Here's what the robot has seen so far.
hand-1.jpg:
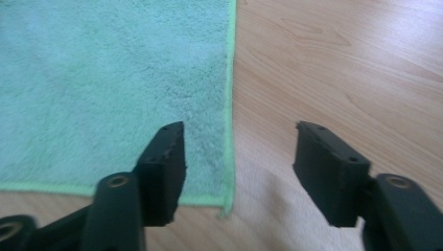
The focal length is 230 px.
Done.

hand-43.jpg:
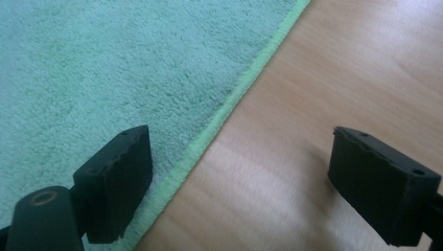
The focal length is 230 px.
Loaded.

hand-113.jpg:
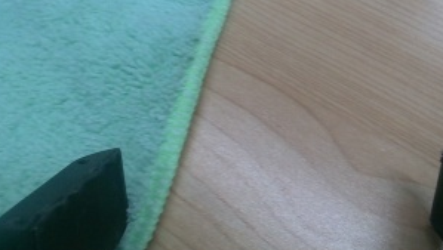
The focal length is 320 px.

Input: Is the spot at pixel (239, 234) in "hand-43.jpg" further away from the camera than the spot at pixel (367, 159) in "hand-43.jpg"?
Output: Yes.
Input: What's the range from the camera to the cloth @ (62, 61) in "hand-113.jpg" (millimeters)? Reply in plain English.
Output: By my estimate, the cloth @ (62, 61) in "hand-113.jpg" is 111 mm from the camera.
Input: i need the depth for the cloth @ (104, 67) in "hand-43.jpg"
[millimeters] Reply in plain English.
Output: From the lens, the cloth @ (104, 67) in "hand-43.jpg" is about 111 mm away.
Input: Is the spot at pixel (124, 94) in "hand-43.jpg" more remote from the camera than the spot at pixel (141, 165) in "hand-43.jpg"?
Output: Yes.
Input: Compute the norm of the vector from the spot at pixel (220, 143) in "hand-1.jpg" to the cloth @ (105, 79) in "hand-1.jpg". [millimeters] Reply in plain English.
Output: As the crow flies, the spot at pixel (220, 143) in "hand-1.jpg" to the cloth @ (105, 79) in "hand-1.jpg" is 106 mm.
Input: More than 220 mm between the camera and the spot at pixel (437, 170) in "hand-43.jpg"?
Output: No.
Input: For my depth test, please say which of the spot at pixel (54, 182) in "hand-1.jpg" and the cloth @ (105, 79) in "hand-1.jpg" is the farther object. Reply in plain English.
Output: Of the spot at pixel (54, 182) in "hand-1.jpg" and the cloth @ (105, 79) in "hand-1.jpg", the more distant from the viewpoint is the cloth @ (105, 79) in "hand-1.jpg".
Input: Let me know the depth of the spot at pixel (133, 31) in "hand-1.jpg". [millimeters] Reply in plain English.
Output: The camera sees the spot at pixel (133, 31) in "hand-1.jpg" at a depth of 200 mm.
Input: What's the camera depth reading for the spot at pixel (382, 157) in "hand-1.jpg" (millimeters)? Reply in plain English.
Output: Relative to the camera, the spot at pixel (382, 157) in "hand-1.jpg" sits at a depth of 139 mm.
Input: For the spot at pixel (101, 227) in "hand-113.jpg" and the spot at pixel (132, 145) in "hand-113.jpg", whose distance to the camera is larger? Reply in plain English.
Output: Between the spot at pixel (132, 145) in "hand-113.jpg" and the spot at pixel (101, 227) in "hand-113.jpg", the one that lies farther from the camera is the spot at pixel (132, 145) in "hand-113.jpg".
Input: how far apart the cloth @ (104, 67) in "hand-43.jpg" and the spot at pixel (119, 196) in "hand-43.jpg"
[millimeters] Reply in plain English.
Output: The 3D distance between the cloth @ (104, 67) in "hand-43.jpg" and the spot at pixel (119, 196) in "hand-43.jpg" comes to 73 mm.
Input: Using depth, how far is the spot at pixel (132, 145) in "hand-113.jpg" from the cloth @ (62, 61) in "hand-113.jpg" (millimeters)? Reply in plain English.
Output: Taking depth into account, the spot at pixel (132, 145) in "hand-113.jpg" and the cloth @ (62, 61) in "hand-113.jpg" are 38 mm apart.
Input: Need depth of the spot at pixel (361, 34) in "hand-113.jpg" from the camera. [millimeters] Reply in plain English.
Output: The depth of the spot at pixel (361, 34) in "hand-113.jpg" is 126 mm.
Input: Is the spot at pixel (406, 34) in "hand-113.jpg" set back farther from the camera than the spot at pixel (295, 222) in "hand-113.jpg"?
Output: Yes.
